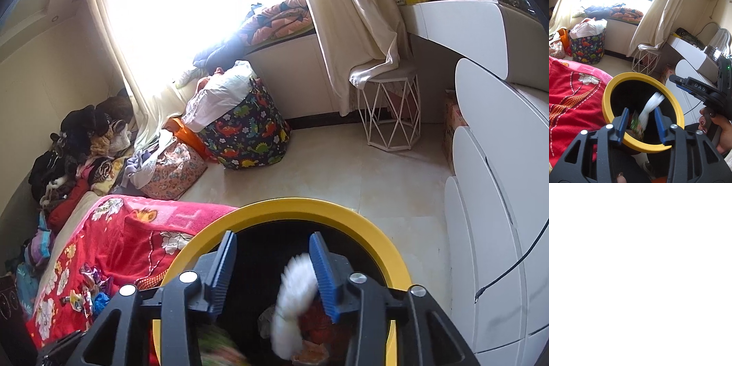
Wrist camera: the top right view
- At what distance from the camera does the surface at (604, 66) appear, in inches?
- 44 in
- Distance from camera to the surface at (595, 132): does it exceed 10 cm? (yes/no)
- no
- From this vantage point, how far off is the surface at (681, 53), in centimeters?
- 69 cm
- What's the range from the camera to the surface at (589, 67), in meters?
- 0.29 m
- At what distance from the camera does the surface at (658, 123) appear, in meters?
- 0.09 m
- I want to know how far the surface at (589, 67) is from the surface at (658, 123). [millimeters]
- 323 mm
